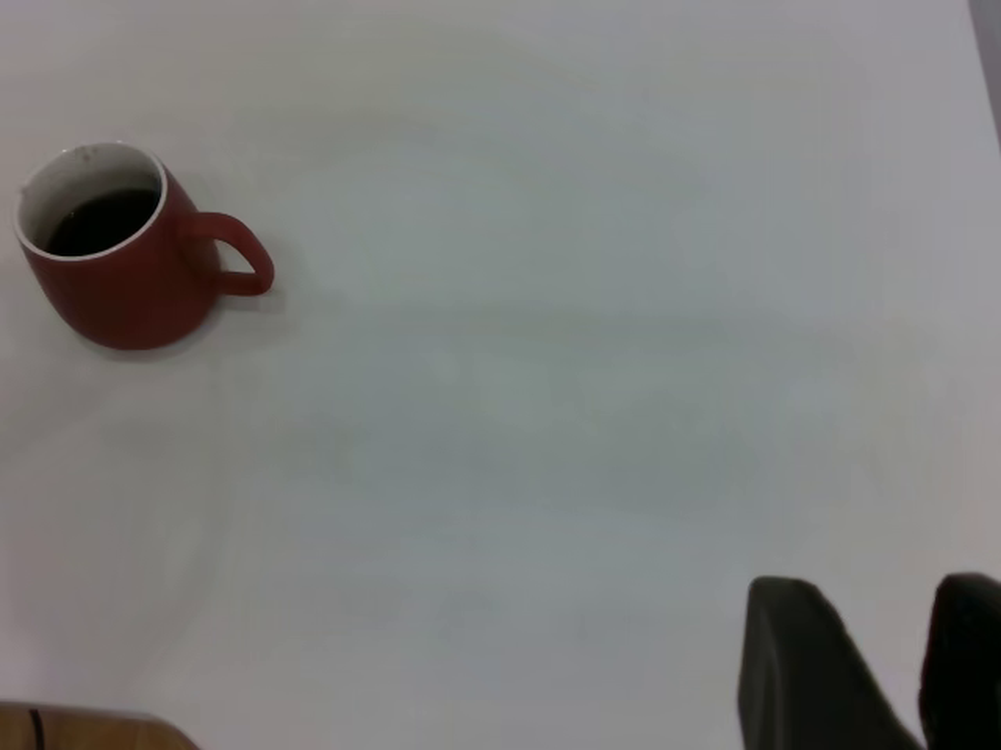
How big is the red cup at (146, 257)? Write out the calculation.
True size ≈ 11.8 cm
Edge pixels: (85, 145), (188, 333)
Apparent size = √((188 − 85)² + (333 − 145)²) = 214 px
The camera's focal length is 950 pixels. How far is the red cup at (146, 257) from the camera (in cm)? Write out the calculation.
Depth = focal length × true size ÷ apparent size = 950 × 11.8 ÷ 214 = 52.4 cm
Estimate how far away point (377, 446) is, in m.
0.54
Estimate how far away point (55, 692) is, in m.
0.47
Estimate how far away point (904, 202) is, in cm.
63.1
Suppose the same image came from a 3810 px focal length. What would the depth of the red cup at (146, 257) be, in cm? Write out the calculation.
Depth = focal length × true size ÷ apparent size = 3810 × 11.8 ÷ 214 = 210.1 cm
